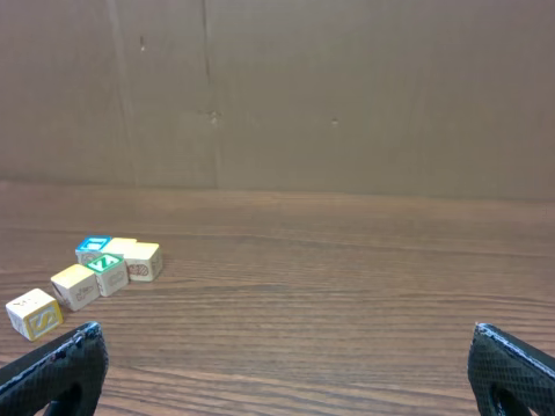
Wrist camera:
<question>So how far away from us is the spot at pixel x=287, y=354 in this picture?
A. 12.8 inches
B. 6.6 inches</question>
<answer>A</answer>
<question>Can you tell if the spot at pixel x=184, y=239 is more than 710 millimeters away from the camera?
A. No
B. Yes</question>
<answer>A</answer>
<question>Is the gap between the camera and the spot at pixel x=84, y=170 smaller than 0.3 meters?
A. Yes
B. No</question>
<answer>B</answer>
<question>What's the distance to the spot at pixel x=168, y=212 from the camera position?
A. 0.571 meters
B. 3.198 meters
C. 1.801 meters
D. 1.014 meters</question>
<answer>A</answer>
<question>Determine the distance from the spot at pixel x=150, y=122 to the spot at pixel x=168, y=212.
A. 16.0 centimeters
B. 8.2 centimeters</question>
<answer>A</answer>
